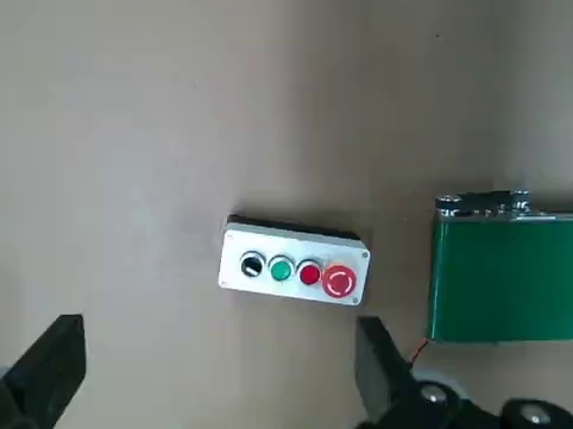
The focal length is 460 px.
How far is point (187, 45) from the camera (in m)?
0.56
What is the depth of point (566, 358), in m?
0.63
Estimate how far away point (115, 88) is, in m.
0.56
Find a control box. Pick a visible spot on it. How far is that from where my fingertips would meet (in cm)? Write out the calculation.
Where the fingertips would meet: pixel (223, 323), depth ≈ 15.6 cm
Control box: pixel (278, 259), depth ≈ 52.6 cm
Ahead = object depth − fingertip depth = 52.6 − 15.6 = 37.0 cm
Right of the fingertips ≈ 4.3 cm
Down from the fingertips ≈ 4.7 cm
Distance = √(ahead² + right² + down²) = √(37.0² + 4.3² + 4.7²) = 37.5 cm
